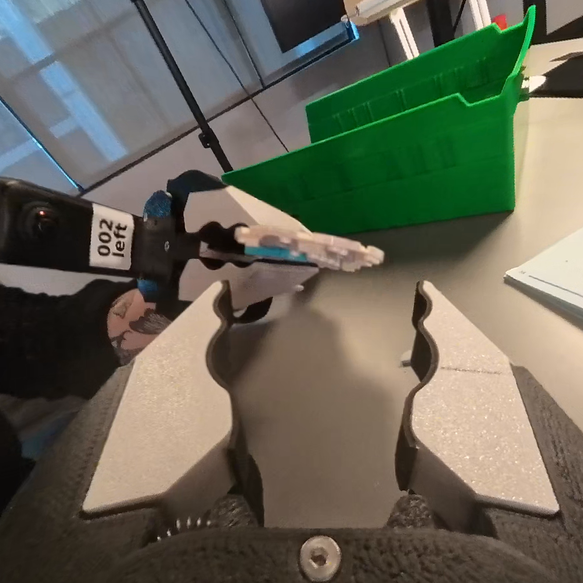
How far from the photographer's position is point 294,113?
2.724 m

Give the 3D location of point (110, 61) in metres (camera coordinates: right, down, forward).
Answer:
(-1.126, -1.453, 2.475)

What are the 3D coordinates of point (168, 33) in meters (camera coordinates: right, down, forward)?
(-0.757, -1.628, 2.448)

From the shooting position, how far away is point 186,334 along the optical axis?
105mm

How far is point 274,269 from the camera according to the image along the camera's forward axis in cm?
16.7

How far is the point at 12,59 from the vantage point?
240.7 centimetres

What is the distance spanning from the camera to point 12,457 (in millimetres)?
317

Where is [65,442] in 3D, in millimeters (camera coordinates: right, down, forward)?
(-45, 31, 74)

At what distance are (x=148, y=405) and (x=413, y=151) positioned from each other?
27.2 centimetres

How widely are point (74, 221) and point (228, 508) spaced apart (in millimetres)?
219

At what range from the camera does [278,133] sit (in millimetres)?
2761

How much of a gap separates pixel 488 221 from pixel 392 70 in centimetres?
25.1

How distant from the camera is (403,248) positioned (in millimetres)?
314

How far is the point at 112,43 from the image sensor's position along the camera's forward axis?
2437 millimetres

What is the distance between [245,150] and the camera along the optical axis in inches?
108.58
